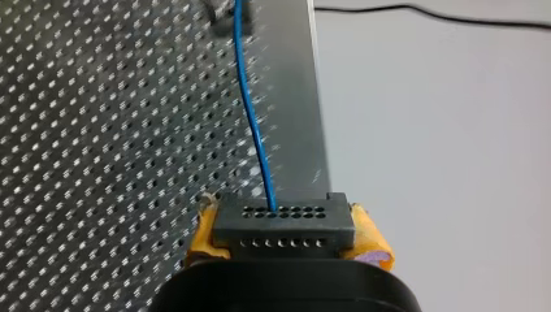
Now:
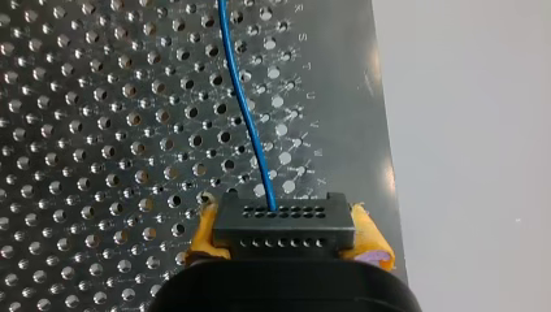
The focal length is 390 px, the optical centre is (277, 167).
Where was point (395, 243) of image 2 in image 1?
hidden
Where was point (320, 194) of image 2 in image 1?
hidden
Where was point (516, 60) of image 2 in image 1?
[423, 164]
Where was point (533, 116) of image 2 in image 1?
[436, 203]
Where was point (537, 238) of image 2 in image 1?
[443, 292]
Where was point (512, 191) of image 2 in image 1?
[423, 257]
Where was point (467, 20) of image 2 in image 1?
[388, 136]
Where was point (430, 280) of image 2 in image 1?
out of view
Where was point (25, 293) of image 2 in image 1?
out of view
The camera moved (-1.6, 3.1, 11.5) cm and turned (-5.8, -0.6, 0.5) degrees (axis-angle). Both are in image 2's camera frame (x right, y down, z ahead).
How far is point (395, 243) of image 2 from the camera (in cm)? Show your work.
Match in image 1: hidden, so can't triangulate
Depth ≈ 27.1 cm
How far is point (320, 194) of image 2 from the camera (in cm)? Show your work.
Match in image 1: hidden, so can't triangulate
Depth ≈ 27.1 cm
